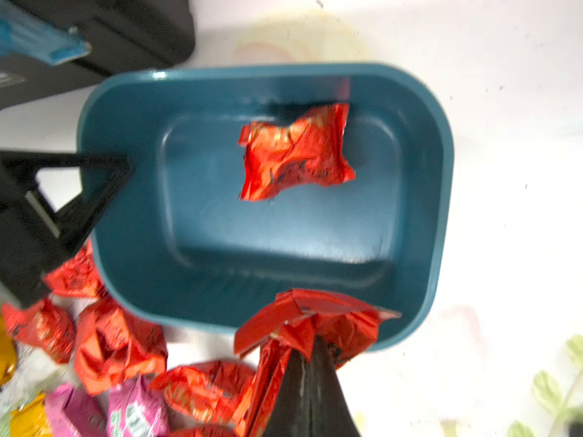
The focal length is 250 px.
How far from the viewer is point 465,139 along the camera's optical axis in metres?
0.186

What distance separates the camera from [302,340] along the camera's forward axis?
81mm

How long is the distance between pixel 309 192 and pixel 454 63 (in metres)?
0.150

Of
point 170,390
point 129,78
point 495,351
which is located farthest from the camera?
point 170,390

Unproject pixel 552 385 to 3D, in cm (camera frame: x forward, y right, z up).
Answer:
(18.1, 20.4, -12.2)

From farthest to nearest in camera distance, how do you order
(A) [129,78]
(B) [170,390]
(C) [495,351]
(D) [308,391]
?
(B) [170,390] > (C) [495,351] > (A) [129,78] > (D) [308,391]

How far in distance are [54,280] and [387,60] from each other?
386 millimetres

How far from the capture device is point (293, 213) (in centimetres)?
22.5

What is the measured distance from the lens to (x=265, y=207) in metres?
0.232

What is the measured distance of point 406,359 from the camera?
211mm

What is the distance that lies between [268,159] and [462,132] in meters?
0.155

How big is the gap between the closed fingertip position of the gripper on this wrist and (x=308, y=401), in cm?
2.9

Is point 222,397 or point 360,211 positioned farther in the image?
point 222,397

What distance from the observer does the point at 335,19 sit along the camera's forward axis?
207 millimetres

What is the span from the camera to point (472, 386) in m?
0.198

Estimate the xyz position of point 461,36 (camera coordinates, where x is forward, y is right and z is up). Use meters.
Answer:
(0.181, 0.134, 0.133)

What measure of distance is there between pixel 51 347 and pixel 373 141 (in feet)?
1.347

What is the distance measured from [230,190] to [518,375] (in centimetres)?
28.5

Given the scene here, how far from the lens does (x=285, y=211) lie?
22.7cm

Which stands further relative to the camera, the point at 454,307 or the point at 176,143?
the point at 176,143

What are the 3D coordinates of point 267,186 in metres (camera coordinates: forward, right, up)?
(0.175, -0.016, 0.021)

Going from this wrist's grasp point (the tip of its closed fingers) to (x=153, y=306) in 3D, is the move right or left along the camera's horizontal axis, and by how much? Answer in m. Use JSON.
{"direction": "left", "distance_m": 0.120}

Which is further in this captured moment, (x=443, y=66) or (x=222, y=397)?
(x=222, y=397)

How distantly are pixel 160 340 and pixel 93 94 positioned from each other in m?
0.224

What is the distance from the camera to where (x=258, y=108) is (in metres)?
0.206

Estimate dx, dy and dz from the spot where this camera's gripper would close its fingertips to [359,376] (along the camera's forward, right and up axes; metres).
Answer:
(0.128, 0.057, -0.086)

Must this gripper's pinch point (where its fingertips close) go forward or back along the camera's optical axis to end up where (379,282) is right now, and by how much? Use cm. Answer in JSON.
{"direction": "forward", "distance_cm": 10.8}
